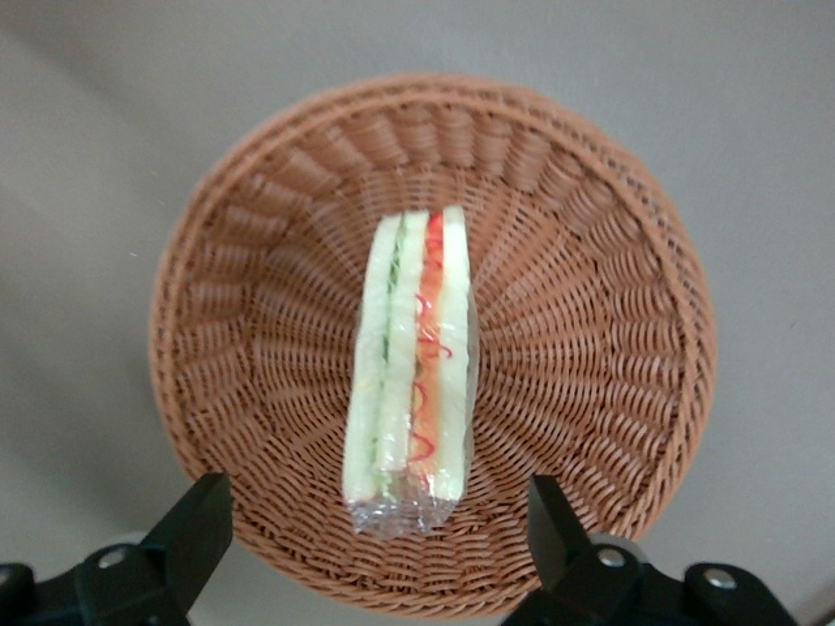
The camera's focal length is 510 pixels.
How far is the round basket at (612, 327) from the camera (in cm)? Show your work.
Actual size: about 28.7 cm
Opposite edges: (191, 474), (672, 209)
Size in pixels = sqrt((672 - 191)^2 + (474 - 209)^2) = 549 px
Depth = focal length * actual size / size in pixels = 510 * 28.7 / 549 = 26.7 cm
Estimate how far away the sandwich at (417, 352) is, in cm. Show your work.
Actual size: about 14.8 cm
Opposite edges: (397, 535), (433, 213)
Size in pixels = sqrt((433 - 397)^2 + (535 - 213)^2) = 324 px
Depth = focal length * actual size / size in pixels = 510 * 14.8 / 324 = 23.3 cm
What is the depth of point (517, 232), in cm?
28.4
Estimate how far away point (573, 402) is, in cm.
30.0
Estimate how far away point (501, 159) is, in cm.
26.5
